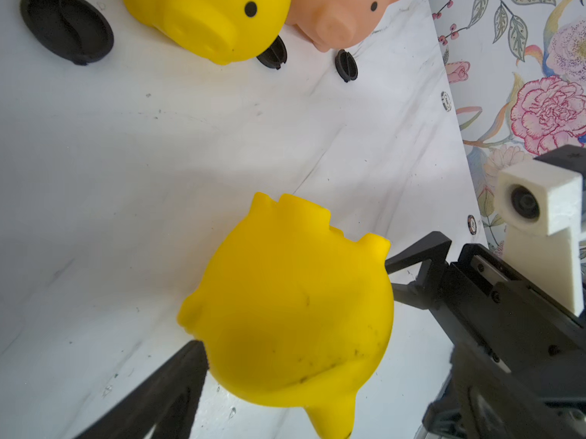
Input: How far forward until the jaws are level with the peach-pink piggy bank seen at (337, 15)? Round it.
Output: 8 inches
Input: left or right of the gripper, the yellow piggy bank seen at (288, 311)?
Output: Left
Input: alignment move for the peach-pink piggy bank seen at (337, 15)? Round it.
Output: Right: 0 inches / up: 5 inches
